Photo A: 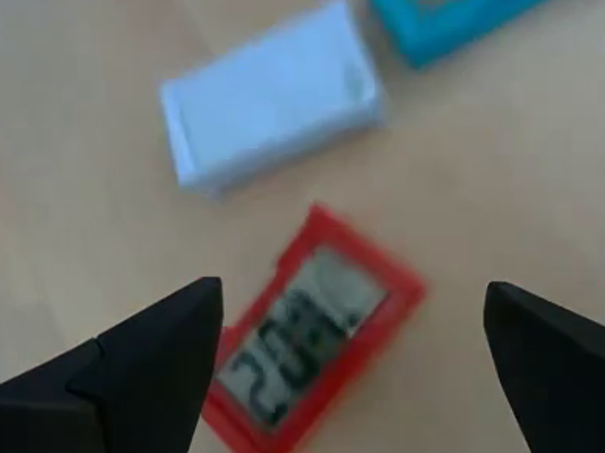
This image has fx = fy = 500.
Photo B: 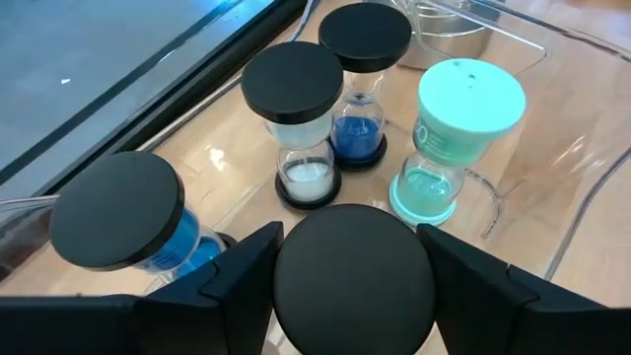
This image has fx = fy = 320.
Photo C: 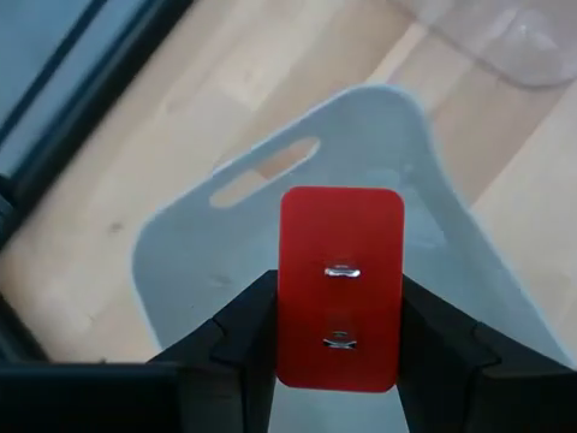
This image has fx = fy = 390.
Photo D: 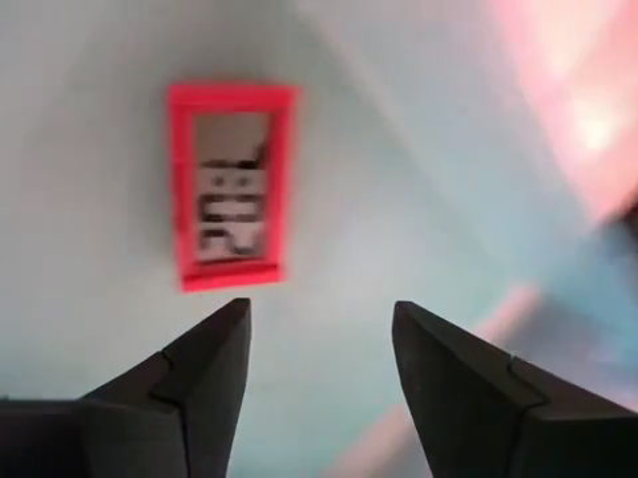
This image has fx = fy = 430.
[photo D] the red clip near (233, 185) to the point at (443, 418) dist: 8.3 cm
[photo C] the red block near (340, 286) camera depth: 8.6 cm
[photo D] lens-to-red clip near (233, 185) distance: 12.7 cm
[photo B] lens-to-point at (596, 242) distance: 20.2 cm
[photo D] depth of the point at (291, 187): 15.1 cm
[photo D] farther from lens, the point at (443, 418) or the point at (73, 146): The point at (73, 146)
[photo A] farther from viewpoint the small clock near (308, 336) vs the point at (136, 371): The small clock near (308, 336)
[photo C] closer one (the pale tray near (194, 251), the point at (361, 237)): The point at (361, 237)
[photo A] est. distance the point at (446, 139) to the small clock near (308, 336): 6.5 cm
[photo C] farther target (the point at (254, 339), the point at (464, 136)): The point at (464, 136)
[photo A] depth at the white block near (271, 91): 14.0 cm
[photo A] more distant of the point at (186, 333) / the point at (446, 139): The point at (446, 139)
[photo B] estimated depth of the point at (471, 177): 23.0 cm
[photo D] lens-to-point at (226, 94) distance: 11.4 cm
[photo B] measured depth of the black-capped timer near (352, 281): 8.9 cm
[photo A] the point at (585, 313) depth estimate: 11.9 cm
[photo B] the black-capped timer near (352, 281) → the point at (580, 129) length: 26.1 cm
